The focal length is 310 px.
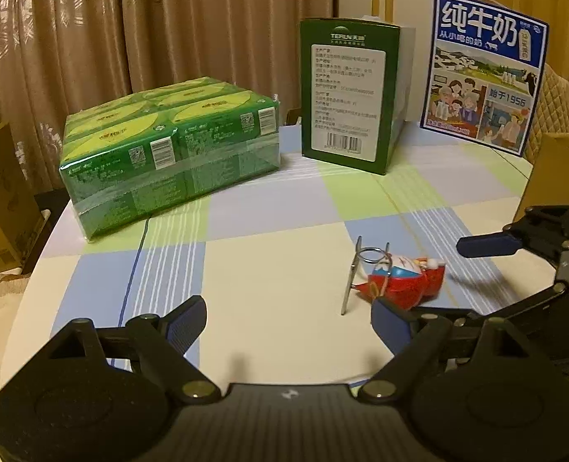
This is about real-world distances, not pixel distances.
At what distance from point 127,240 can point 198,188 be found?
10.4 centimetres

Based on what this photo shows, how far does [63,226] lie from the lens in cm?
32.4

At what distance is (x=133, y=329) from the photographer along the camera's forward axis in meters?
0.09

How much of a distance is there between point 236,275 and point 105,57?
50.20 inches

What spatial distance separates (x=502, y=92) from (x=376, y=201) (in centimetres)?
36.9

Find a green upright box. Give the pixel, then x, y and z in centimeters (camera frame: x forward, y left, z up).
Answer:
(349,94), at (35.6, -8.2, 17.1)

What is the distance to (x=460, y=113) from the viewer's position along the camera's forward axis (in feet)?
1.61

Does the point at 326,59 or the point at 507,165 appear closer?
the point at 326,59

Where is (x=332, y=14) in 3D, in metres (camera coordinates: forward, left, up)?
(1.061, -0.197, 0.910)

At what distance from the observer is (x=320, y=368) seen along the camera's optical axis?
0.20m

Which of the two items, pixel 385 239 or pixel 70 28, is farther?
pixel 70 28

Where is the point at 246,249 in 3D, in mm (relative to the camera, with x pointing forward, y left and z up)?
(299, 37, -18)

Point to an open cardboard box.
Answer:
(563, 177)

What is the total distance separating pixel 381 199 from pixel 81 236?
1.197 ft

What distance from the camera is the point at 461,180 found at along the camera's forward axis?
1.299 ft

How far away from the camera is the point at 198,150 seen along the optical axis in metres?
0.33

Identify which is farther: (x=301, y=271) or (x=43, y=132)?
(x=43, y=132)

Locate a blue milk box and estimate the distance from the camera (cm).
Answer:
(484, 71), 41.8 cm

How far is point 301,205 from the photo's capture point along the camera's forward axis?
13.86 inches

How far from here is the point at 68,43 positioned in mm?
874
